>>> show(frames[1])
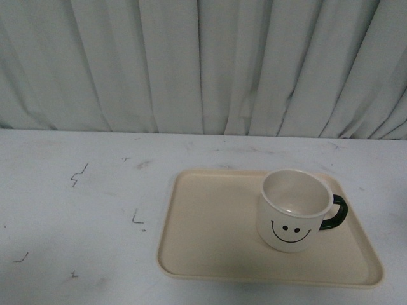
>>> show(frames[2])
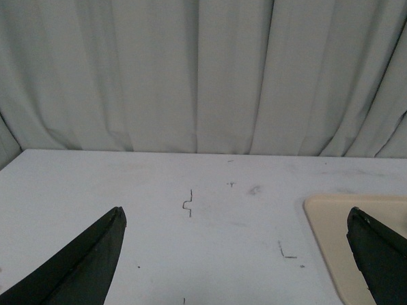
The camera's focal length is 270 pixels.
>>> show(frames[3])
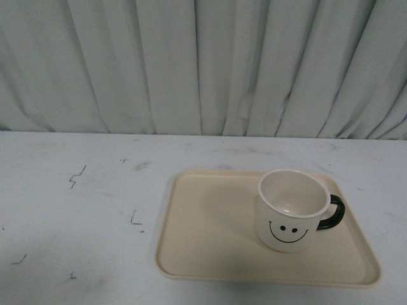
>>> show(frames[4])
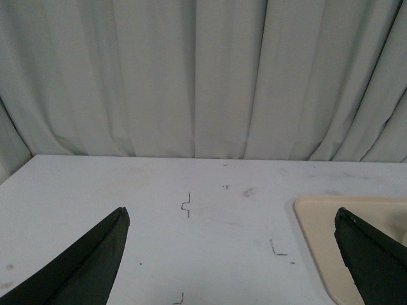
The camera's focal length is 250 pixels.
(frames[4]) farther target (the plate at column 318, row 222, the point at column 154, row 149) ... The point at column 154, row 149.
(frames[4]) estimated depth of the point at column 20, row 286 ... 6 centimetres.
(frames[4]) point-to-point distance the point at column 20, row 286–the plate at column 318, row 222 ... 45 centimetres.
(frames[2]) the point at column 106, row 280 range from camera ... 9 centimetres.
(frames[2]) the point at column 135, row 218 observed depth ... 44 centimetres.
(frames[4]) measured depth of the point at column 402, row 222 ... 44 centimetres.
